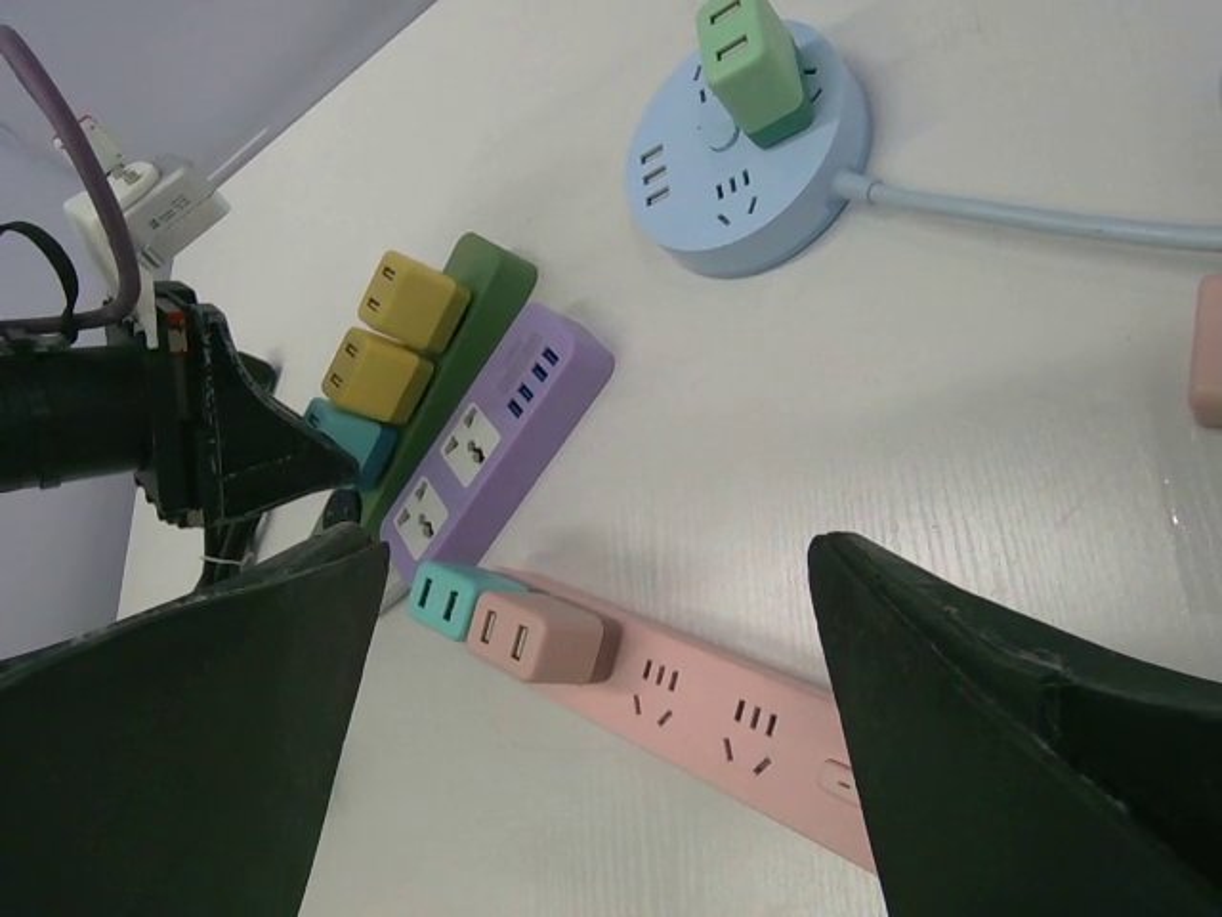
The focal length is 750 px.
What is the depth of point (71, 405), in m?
0.291
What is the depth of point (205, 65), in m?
0.682
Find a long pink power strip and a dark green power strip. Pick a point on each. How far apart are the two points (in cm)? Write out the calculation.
Long pink power strip: at (739, 725), depth ≈ 26.0 cm
Dark green power strip: at (499, 277), depth ≈ 40.0 cm
Difference in the image plane ≈ 21.5 cm
Depth difference = 40.0 - 26.0 = 14.0 cm
Straight-line distance = √(difference in the image plane² + depth difference²) = √(21.5² + 14.0²) = 25.7 cm
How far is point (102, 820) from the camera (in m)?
0.069
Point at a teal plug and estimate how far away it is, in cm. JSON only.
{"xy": [749, 52], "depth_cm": 26.5}
